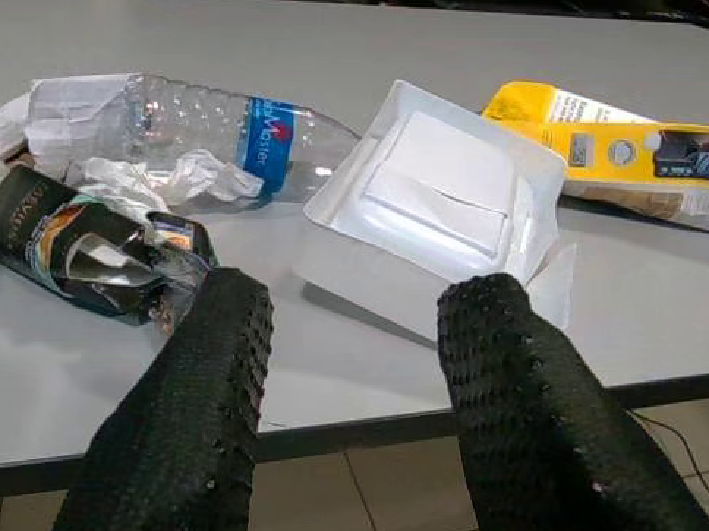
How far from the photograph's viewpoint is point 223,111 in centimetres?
28.4

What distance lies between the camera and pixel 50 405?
184 millimetres

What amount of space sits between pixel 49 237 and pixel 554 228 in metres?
0.213

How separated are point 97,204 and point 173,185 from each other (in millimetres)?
55

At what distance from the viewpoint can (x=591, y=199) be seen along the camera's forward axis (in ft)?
1.176

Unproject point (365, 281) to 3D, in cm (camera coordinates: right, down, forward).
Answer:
(0.4, 0.6, 21.5)

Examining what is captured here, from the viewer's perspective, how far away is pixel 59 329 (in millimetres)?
211

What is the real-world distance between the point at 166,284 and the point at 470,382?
148 mm

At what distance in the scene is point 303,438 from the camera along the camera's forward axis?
0.635ft

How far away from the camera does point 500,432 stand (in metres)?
0.078

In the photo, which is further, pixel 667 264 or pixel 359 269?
pixel 667 264

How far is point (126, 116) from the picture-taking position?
28.5cm

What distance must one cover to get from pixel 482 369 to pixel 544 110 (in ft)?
1.084

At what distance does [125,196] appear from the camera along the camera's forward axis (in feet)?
0.783

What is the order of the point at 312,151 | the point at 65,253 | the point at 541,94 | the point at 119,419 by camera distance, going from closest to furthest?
the point at 119,419
the point at 65,253
the point at 312,151
the point at 541,94

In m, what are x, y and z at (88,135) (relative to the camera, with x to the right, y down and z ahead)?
(-0.133, -0.065, 0.286)

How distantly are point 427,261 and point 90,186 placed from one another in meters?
0.140

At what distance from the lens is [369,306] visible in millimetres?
221

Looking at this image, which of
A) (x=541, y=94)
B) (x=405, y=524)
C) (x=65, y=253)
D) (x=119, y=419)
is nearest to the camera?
(x=119, y=419)

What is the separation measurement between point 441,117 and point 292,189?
83 millimetres

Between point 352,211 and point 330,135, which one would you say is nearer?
point 352,211

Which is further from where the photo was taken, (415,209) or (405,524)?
(405,524)

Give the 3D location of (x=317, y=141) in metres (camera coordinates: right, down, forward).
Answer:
(-0.019, -0.063, 0.296)
